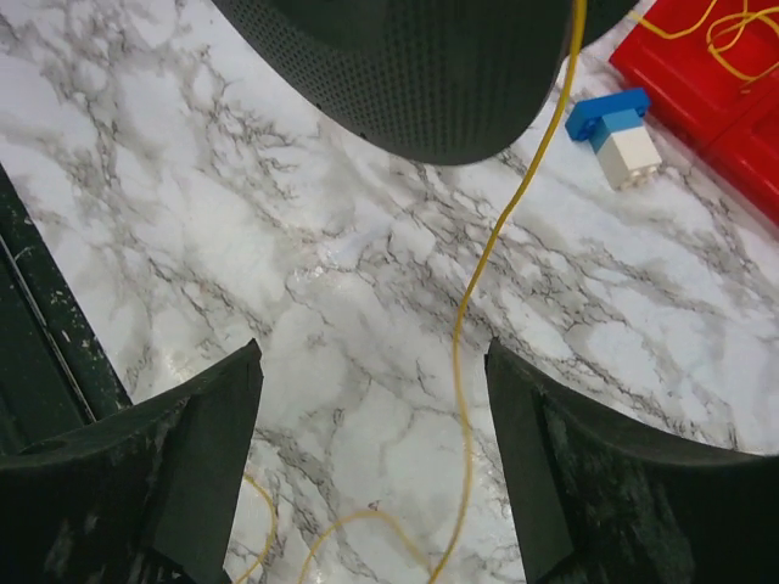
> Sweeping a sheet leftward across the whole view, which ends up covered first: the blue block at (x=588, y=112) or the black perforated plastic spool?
the blue block
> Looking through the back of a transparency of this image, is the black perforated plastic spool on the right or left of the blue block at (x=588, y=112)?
right
